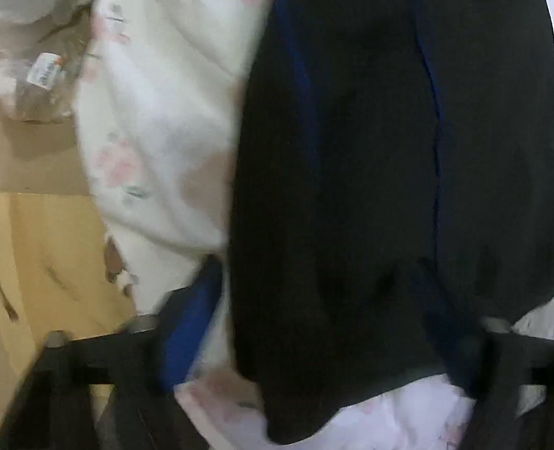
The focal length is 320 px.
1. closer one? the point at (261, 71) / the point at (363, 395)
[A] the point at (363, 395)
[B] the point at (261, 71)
[B] the point at (261, 71)
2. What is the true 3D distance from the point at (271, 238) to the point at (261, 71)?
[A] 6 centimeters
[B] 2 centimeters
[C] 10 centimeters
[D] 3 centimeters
[A] 6 centimeters
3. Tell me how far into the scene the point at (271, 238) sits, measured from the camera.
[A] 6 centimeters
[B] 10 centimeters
[B] 10 centimeters
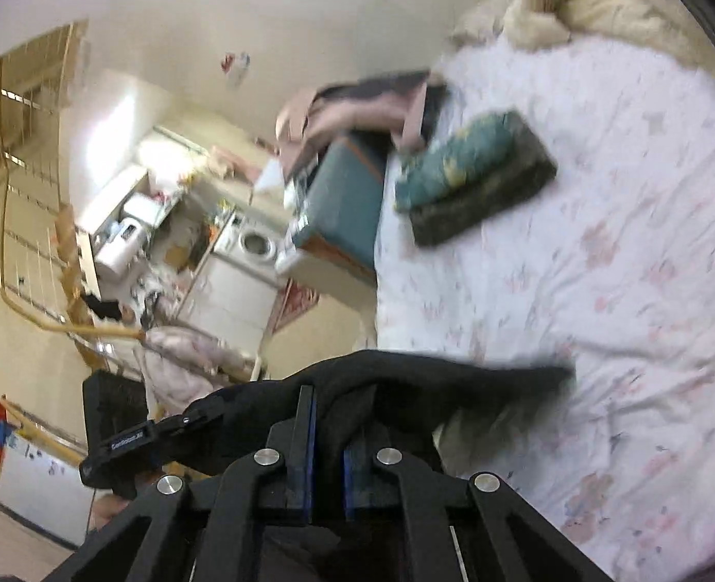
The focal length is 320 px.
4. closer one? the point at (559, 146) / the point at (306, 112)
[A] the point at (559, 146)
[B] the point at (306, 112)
[A] the point at (559, 146)
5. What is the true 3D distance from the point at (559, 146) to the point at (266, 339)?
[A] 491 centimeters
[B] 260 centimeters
[B] 260 centimeters
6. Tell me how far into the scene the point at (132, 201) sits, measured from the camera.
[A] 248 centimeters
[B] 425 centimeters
[A] 248 centimeters
